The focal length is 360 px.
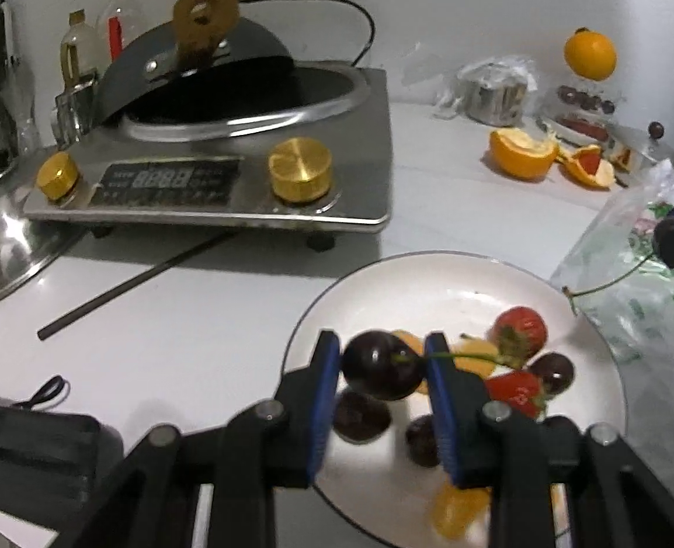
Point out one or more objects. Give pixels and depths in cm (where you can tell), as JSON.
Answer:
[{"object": "dark pouch", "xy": [30, 455]}, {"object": "dark cherry", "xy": [381, 367], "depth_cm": 11.0}, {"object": "cooker", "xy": [218, 169], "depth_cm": 23.4}, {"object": "white plate", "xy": [439, 279], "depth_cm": 22.8}]

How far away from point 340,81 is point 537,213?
263 millimetres

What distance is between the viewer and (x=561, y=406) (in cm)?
16.4

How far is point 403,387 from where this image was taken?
0.367 ft

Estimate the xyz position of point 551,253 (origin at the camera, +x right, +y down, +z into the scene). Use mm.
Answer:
(194, -17, 283)

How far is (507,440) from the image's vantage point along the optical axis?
2.58 inches

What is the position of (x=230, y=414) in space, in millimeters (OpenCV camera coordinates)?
(-61, 78, 183)

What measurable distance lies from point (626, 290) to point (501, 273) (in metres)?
0.145

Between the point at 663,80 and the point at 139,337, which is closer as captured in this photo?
the point at 139,337

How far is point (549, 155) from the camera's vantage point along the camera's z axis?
13.37 inches

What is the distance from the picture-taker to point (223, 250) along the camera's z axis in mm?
286

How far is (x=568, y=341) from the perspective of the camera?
0.612 ft

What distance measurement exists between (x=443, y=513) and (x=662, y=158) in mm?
544

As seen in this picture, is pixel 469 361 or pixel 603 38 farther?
pixel 603 38

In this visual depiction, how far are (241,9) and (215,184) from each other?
0.483 metres

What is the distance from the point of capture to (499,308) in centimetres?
22.0

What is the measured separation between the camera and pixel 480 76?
474mm

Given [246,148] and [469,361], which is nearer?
[469,361]
